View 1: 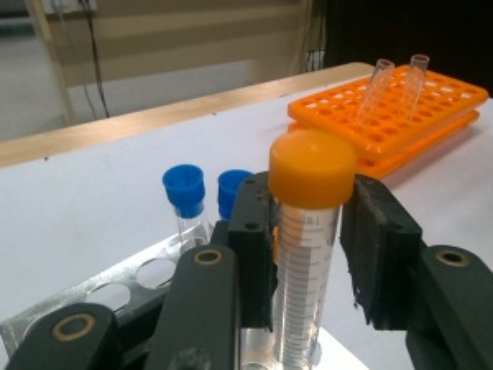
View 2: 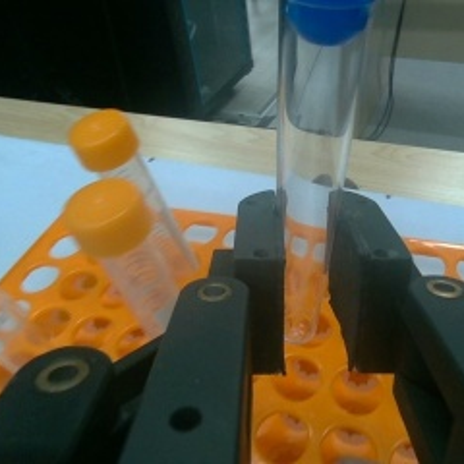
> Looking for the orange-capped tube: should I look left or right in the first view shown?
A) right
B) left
A) right
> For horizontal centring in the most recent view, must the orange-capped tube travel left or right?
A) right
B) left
A) right
